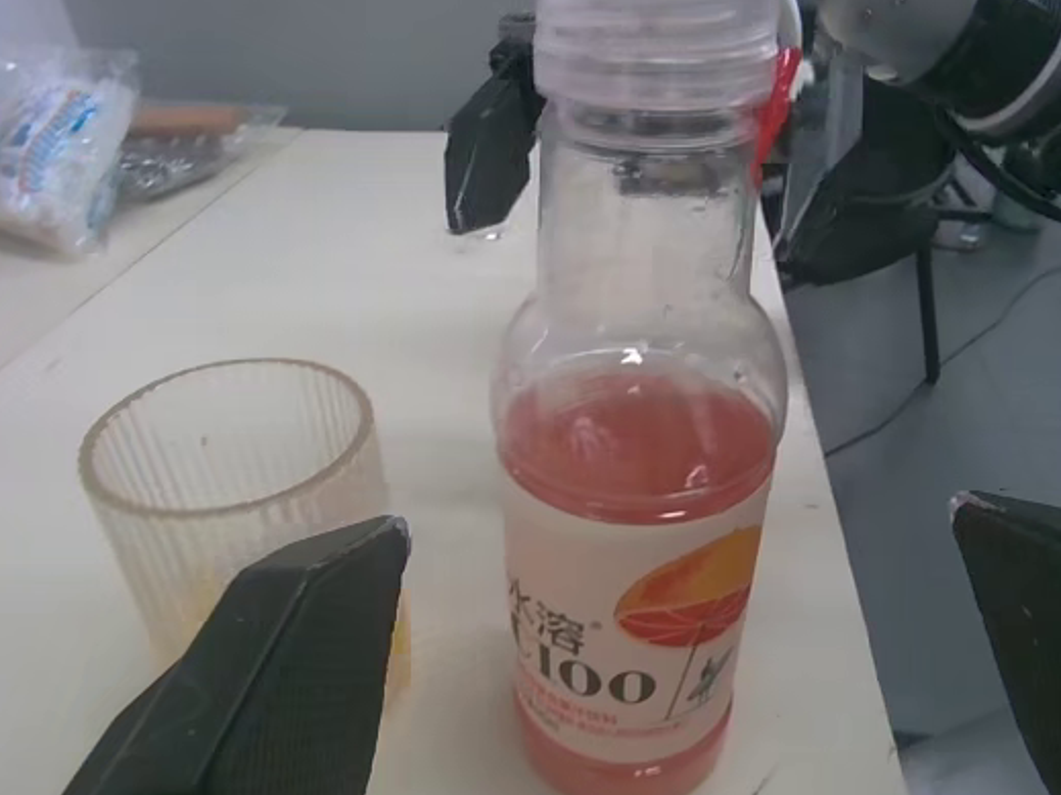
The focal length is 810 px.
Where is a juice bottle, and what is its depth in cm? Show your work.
Location: (640, 381)
Opposite edges: (493, 389), (786, 389)
Apparent size = 786 − 493 = 293 px
Real size ≈ 6.1 cm
Distance from the camera = focal length × real size ÷ apparent size = 810 × 6.1 ÷ 293 = 16.9 cm
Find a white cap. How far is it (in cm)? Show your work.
Location: (628, 37)
Opposite edges: (536, 39), (775, 39)
Apparent size = 775 − 536 = 239 px
Real size ≈ 3.9 cm
Distance from the camera = focal length × real size ÷ apparent size = 810 × 3.9 ÷ 239 = 13.2 cm
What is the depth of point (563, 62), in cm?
12.9
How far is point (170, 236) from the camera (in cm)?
52.4
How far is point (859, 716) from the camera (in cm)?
24.5
